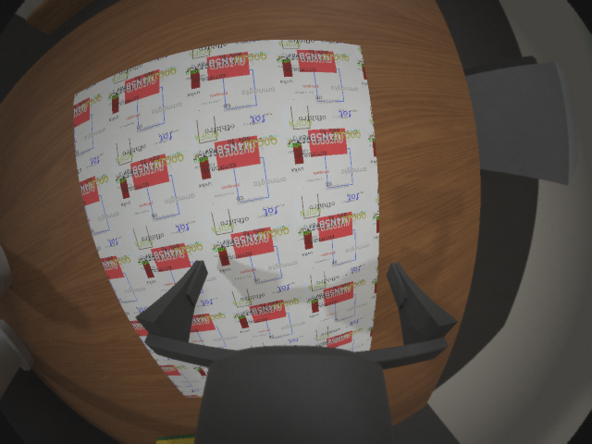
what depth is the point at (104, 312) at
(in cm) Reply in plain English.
The distance from the camera to the point at (104, 312) is 12.0 centimetres.
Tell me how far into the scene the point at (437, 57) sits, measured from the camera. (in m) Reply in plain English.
Measured from the camera, the point at (437, 57) is 0.131 metres away.
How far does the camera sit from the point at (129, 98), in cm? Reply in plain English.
The z-distance from the camera to the point at (129, 98) is 9.2 centimetres.
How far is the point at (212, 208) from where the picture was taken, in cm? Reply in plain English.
The point at (212, 208) is at a depth of 12.5 centimetres.
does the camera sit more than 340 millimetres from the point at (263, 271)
No.
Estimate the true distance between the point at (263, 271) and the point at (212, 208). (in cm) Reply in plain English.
Measured in 3D, the distance from the point at (263, 271) to the point at (212, 208) is 5.4 centimetres.
